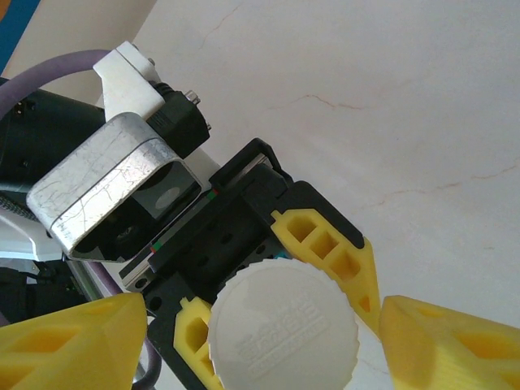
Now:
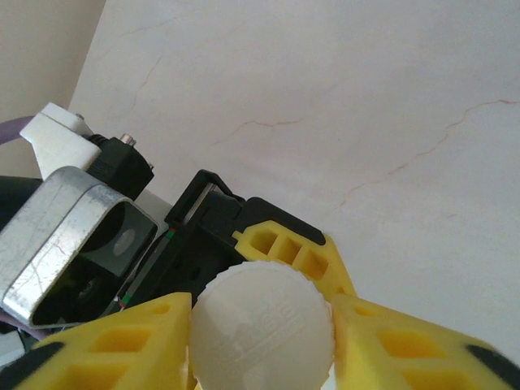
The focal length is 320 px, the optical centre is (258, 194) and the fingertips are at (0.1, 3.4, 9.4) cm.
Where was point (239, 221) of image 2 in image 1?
[281, 201]
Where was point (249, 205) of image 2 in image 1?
[296, 189]
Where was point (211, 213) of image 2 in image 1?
[256, 185]
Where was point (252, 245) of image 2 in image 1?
[288, 229]
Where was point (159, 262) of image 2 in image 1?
[195, 220]
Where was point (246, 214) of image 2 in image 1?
[290, 197]
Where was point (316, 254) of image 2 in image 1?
[350, 256]
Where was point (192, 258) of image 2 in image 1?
[226, 224]
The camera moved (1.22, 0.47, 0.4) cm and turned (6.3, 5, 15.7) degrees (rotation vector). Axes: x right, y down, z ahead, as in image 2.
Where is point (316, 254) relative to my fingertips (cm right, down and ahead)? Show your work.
In image 1: (350, 256)
Lens distortion: small
Corrected for the turn = (350, 256) rotated by (-6.3, -5, -15.7) degrees = (340, 267)
Shift in x = 340 - 316 = 24 px
Pixels from centre = 340 - 258 = 82 px
Depth = (focal length * move right - pixels from centre * move ahead) / shift = (320 * 1.22 - 82 * 0.4) / 24 = (390.4 - 32.8) / 24 = 357.6 / 24 = 14.9 cm
Right of the camera = (x - centre x) * depth / focal length = (316 - 258) * 14.9 / 320 = 2.7 cm
Down from the camera = (y - centre y) * depth / focal length = (254 - 194) * 14.9 / 320 = 2.8 cm
Offset = (right, down, depth) - fingertips = (2.7, 2.8, 14.9) - (0.1, 3.4, 9.4) = (2.6, -0.6, 5.5) cm
If I closed now, would that point be between the fingertips? no
